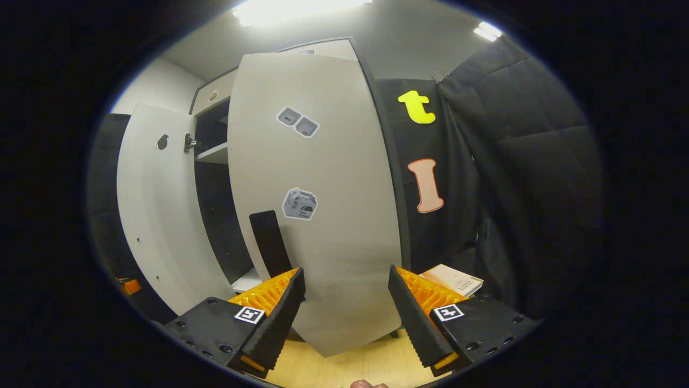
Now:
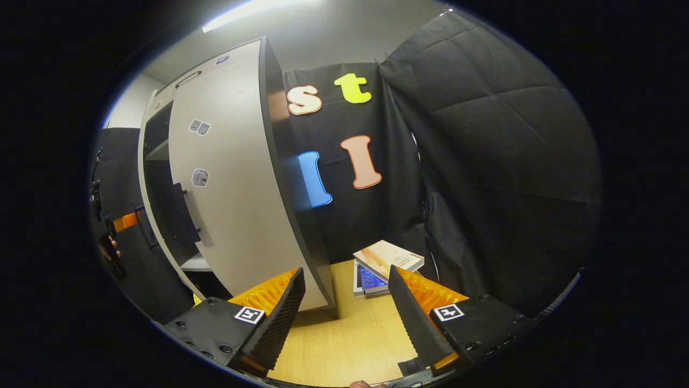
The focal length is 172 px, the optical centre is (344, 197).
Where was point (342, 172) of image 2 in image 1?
[410, 194]
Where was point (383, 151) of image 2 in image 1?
[445, 176]
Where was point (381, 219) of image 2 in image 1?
[439, 243]
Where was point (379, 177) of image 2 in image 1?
[441, 202]
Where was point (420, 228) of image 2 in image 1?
[472, 253]
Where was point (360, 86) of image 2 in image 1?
[424, 105]
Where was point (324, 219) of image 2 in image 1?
hidden
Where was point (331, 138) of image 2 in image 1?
[401, 158]
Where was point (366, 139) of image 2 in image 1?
[432, 162]
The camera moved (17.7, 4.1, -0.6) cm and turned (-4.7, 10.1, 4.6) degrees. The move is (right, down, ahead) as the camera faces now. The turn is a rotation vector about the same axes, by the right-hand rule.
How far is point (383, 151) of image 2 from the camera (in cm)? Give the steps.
Match in image 1: (445, 176)
Lens distortion: too large to triangulate
Depth by eye ≈ 89.0 cm
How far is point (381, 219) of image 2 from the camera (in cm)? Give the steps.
Match in image 1: (439, 243)
Lens distortion: too large to triangulate
Depth by eye ≈ 90.6 cm
